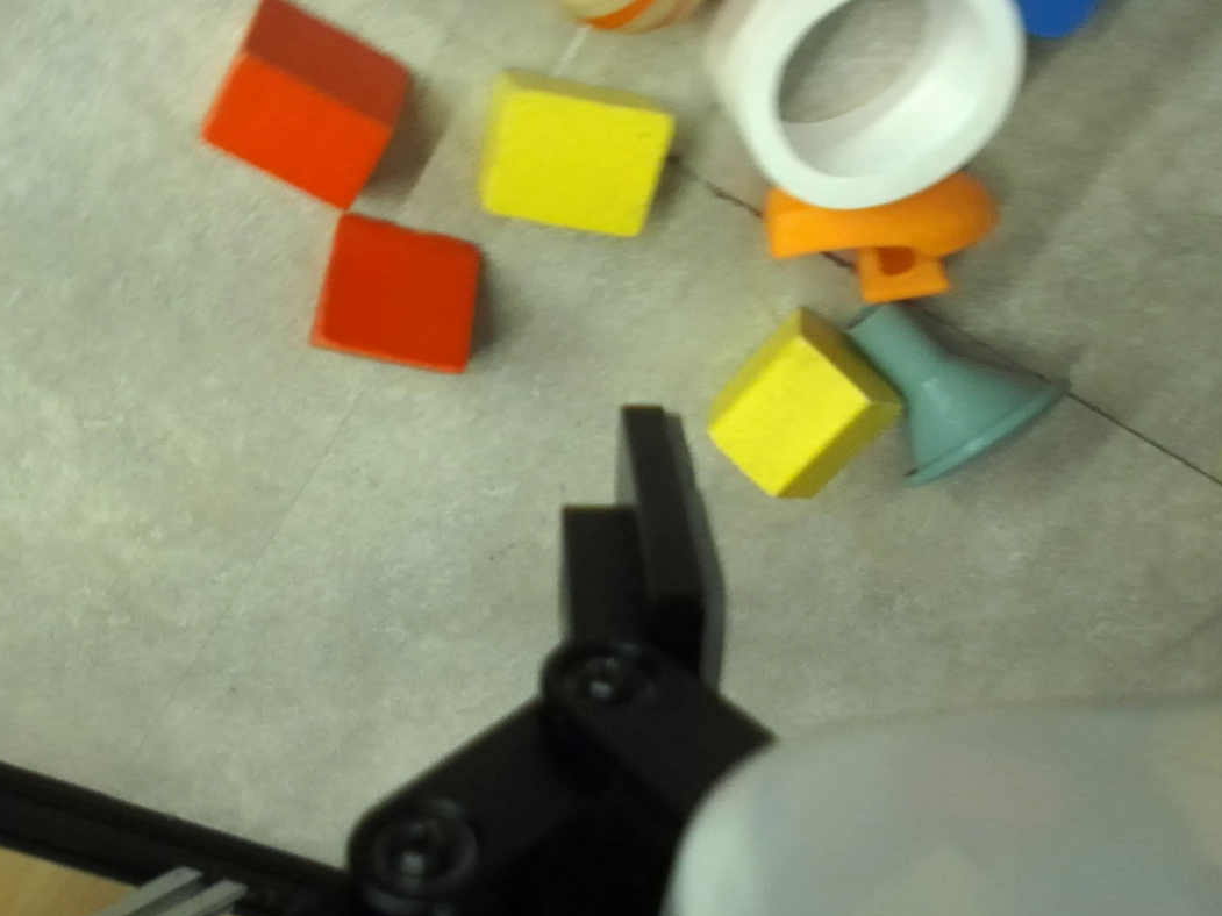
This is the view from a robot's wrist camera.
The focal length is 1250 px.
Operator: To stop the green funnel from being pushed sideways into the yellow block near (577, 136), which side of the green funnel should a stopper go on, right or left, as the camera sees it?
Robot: Left.
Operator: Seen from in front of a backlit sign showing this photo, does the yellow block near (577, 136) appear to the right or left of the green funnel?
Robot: Left.
